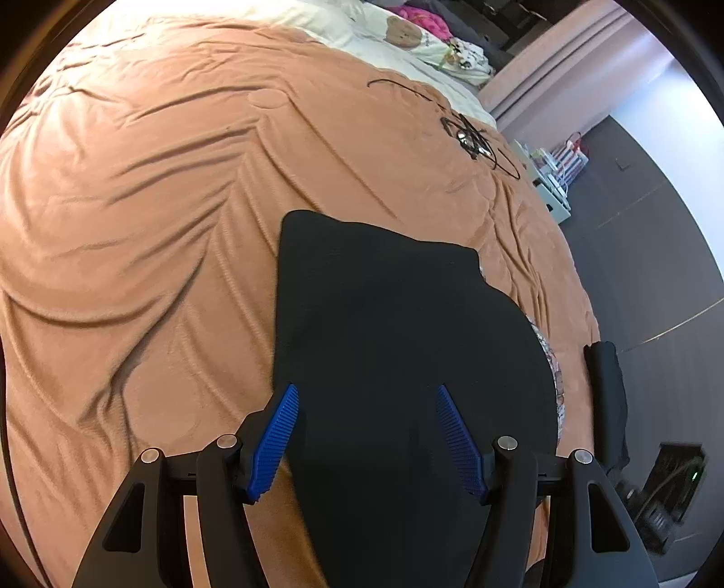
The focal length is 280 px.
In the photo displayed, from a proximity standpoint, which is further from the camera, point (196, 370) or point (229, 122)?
point (229, 122)

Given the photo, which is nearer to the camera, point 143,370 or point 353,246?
point 143,370

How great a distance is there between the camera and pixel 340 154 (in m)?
0.272

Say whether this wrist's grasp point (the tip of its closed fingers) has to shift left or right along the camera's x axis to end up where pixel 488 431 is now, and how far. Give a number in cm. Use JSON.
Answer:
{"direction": "right", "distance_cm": 4.0}

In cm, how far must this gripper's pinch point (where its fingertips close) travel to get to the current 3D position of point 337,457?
4.7

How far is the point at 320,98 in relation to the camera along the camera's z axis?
0.297 metres

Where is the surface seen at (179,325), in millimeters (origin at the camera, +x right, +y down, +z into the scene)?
(-112, 7, 142)

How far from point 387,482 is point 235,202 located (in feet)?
0.741

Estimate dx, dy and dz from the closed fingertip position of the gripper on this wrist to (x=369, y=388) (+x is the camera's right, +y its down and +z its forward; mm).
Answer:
(4, 9, 29)

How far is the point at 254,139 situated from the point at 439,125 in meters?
0.400

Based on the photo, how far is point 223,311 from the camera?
0.160 m

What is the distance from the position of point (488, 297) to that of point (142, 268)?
271mm

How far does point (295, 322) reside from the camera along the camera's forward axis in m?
0.164

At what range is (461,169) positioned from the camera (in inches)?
15.78

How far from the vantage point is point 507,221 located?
1.391 feet

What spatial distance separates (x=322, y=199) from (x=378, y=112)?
9.70 inches

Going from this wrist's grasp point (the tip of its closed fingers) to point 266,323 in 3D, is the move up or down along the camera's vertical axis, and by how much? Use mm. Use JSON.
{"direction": "up", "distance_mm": 28}

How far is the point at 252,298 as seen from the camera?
6.84 inches

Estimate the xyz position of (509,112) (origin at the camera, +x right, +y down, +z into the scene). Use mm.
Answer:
(760, -1047, 1019)

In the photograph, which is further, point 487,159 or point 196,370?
point 487,159

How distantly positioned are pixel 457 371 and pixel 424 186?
25.7cm

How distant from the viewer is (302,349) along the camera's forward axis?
160mm

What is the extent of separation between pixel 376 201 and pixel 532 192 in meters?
0.575

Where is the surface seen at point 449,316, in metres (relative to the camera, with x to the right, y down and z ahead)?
(0.063, 0.002, 0.198)

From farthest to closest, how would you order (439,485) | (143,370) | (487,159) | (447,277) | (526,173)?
(526,173) > (487,159) > (447,277) > (439,485) > (143,370)

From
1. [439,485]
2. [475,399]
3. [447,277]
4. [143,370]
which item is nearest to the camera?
[143,370]

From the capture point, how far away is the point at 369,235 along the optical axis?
0.668 feet
